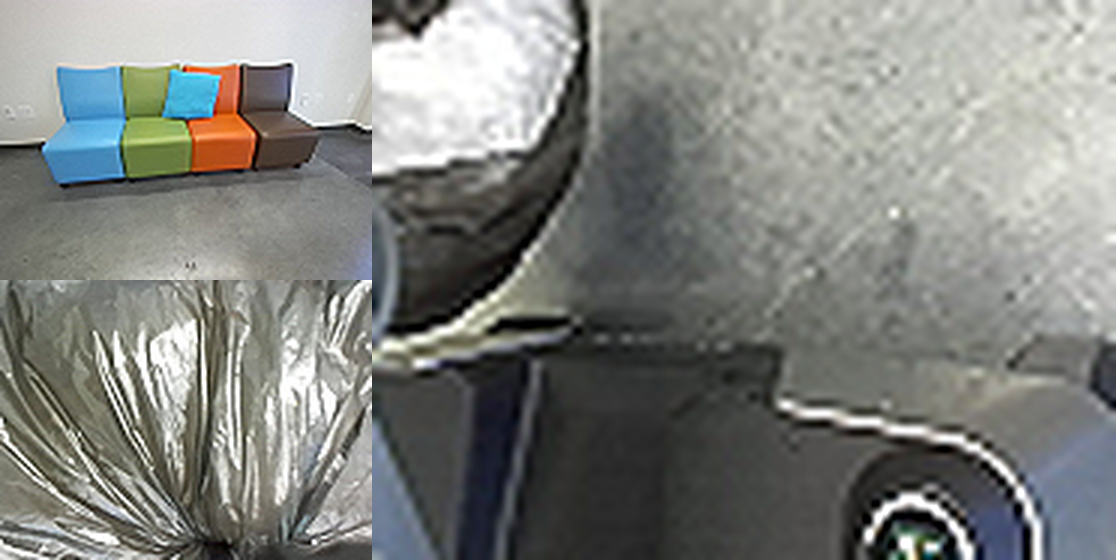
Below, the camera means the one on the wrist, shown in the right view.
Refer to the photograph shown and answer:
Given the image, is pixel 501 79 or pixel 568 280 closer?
pixel 501 79

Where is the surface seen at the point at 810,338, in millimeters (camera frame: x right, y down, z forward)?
(65, 56, 718)

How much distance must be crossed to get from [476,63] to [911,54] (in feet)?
1.148

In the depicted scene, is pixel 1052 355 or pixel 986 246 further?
pixel 986 246

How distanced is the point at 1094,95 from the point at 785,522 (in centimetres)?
39.8

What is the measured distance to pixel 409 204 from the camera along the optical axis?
0.608 meters

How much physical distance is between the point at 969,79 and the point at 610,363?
14.57 inches

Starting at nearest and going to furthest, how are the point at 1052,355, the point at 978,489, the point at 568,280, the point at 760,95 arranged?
the point at 978,489, the point at 1052,355, the point at 760,95, the point at 568,280

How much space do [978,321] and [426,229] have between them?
0.434 m

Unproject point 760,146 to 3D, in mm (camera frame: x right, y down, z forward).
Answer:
(18, -132, 747)

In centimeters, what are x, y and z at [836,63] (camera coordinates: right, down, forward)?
(8.6, -20.2, 69.2)

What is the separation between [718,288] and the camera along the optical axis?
786 mm

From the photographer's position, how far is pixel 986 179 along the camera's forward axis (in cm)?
60.7

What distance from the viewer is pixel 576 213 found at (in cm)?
91.6

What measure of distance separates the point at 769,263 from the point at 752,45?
0.216 m

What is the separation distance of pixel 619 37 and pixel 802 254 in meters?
0.343

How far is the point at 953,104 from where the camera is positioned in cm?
62.4

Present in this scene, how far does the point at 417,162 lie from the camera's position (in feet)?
2.106

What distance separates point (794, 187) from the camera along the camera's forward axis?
2.378 feet

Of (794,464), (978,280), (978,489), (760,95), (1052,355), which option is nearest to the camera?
(978,489)

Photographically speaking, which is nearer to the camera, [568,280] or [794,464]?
[794,464]

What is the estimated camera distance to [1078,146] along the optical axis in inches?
22.10

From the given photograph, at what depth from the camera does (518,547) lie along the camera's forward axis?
590 mm
